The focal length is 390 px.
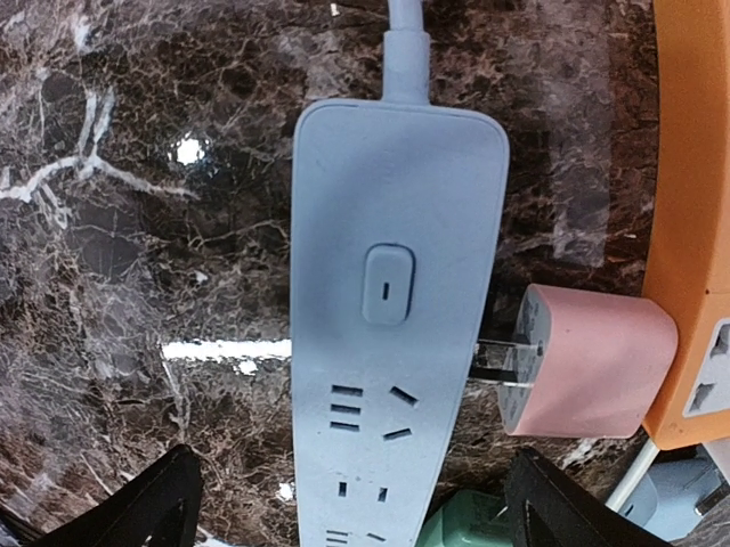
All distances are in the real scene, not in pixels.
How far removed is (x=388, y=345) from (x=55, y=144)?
13.7cm

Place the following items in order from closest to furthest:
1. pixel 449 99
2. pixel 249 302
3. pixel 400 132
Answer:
pixel 400 132
pixel 449 99
pixel 249 302

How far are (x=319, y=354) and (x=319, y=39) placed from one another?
0.081 meters

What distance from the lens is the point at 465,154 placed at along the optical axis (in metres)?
0.071

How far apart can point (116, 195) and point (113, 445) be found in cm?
13.7

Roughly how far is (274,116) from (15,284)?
0.153 m

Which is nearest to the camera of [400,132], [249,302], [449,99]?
[400,132]

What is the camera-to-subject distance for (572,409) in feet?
0.293

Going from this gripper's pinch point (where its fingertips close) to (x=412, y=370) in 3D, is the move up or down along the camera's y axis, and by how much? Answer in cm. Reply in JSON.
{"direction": "up", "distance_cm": 2.9}

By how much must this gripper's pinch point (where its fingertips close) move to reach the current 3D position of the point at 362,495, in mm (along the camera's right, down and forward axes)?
(2, 18, 16)

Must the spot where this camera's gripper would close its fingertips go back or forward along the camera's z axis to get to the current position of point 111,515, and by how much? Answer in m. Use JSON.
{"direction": "back", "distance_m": 0.038}

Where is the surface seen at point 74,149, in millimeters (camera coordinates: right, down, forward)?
(-100, -45, 110)

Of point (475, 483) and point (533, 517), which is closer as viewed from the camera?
point (533, 517)

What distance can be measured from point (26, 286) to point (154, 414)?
0.086 meters

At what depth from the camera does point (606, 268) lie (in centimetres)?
10.2

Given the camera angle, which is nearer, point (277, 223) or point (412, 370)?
point (412, 370)

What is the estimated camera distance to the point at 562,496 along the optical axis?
0.065m

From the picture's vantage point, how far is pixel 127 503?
61mm

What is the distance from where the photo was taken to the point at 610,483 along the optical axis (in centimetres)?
13.3

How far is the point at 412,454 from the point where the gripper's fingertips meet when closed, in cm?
1.7

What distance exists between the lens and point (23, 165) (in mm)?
115

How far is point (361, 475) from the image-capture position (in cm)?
10.6

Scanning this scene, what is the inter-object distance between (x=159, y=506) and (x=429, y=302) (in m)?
0.077

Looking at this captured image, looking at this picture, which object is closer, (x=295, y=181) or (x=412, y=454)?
(x=295, y=181)

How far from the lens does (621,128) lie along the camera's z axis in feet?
0.284

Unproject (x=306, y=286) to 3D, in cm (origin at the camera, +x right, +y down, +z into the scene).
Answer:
(-1.1, 0.3, 8.6)

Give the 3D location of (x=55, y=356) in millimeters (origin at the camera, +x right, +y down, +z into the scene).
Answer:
(-146, 40, 150)
